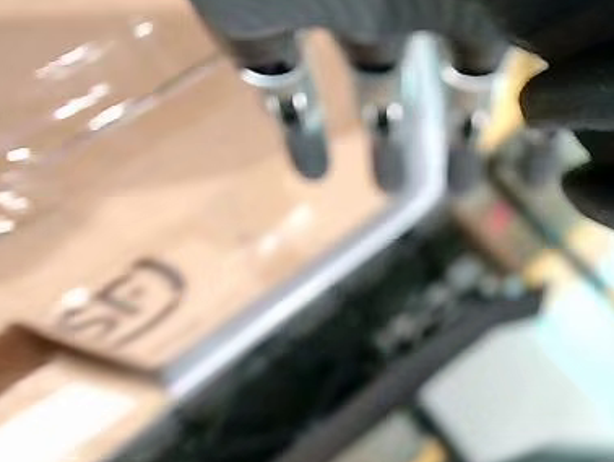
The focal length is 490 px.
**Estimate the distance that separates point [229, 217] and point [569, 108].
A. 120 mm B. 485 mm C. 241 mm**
C

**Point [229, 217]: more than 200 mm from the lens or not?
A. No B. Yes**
B

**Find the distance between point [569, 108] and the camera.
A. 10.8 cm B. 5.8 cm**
B

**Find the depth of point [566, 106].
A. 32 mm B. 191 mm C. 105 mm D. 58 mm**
D

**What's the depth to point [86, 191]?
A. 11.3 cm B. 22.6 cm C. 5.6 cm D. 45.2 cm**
B

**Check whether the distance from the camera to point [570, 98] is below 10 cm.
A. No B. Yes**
B

